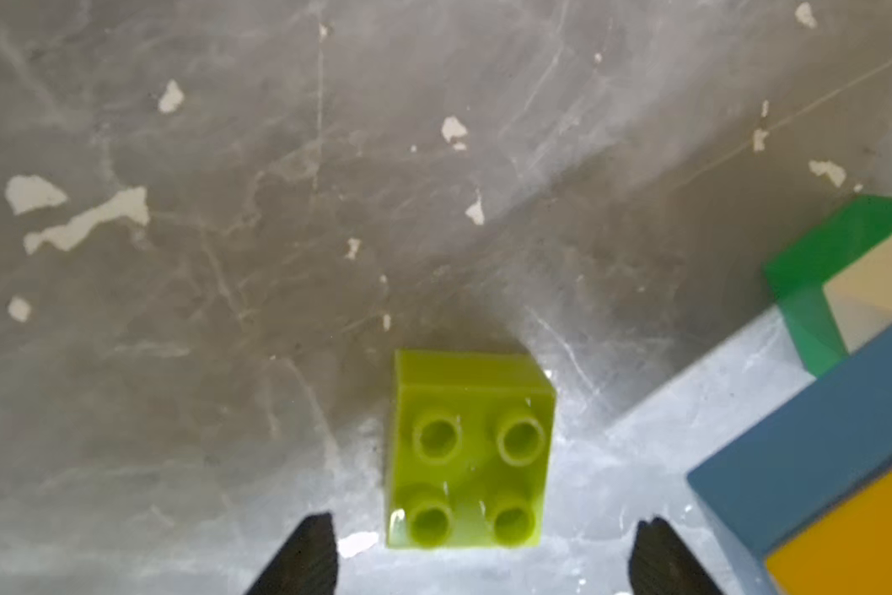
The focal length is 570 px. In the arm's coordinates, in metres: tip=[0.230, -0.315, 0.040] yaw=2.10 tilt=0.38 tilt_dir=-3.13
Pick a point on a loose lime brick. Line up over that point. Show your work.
Loose lime brick: pixel (472, 449)
Spot straight below the gripper: (460, 503)
Error right in the image ≈ 0.002 m
Error up in the image ≈ 0.010 m
Image right, in the arm's axes = (cos(yaw), sin(yaw)) = (cos(2.10), sin(2.10)) = (-0.505, 0.863)
Image up, in the arm's axes = (-sin(yaw), cos(yaw)) = (-0.863, -0.505)
Move = error right * image right + error up * image up = 0.002 * (-0.505, 0.863) + 0.010 * (-0.863, -0.505) = (-0.010, -0.003) m
Goal = tip + move = (0.230, -0.315) + (-0.010, -0.003) = (0.220, -0.318) m
Distance to move = sqrt((-0.010)^2 + (-0.003)^2) = 0.010 m
Already lined up (within 0.02 m)? 0.010 < 0.02, so yes
